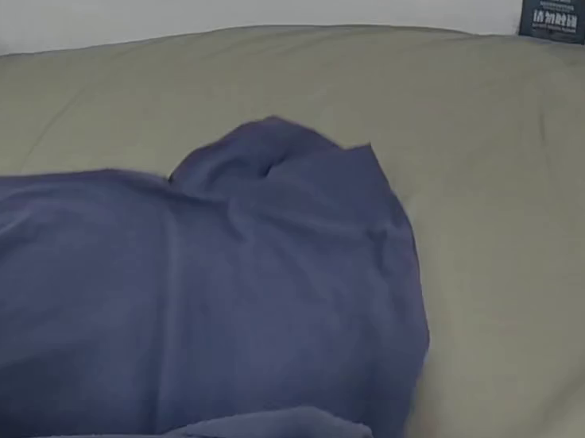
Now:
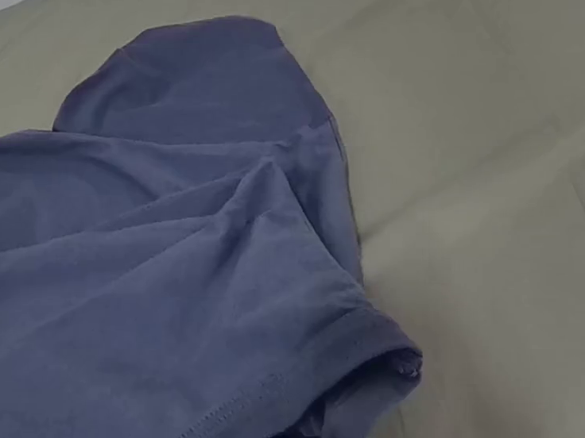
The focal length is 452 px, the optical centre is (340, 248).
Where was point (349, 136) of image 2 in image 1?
[434, 339]
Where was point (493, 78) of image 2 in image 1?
[567, 283]
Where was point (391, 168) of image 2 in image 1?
[471, 383]
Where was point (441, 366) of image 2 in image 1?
out of view
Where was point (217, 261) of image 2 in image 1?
out of view
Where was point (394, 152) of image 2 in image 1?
[475, 365]
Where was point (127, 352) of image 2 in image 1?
out of view
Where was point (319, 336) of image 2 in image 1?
out of view
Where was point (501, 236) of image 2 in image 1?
out of view
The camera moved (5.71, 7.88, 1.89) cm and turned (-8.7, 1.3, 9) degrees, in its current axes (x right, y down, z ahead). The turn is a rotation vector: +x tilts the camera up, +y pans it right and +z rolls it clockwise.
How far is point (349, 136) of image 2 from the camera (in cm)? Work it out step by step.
Same point in image 1: (434, 339)
Lens distortion: small
With the camera's turn undone = (434, 339) rotated by (8.7, -1.3, -9) degrees = (429, 255)
Shift in y = 255 - 136 = 119 px
Pixels from centre = 255 - 248 = 7 px
Depth = (focal length · move down - pixels from centre · move ahead) / shift = (452 · 7.88 - 7 · 1.89) / 119 = (3561.76 - 13.23) / 119 = 3548.53 / 119 = 29.8 cm
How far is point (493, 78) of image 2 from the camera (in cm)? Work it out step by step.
Same point in image 1: (567, 283)
Lens distortion: too large to triangulate
Estimated depth ≈ 31.9 cm
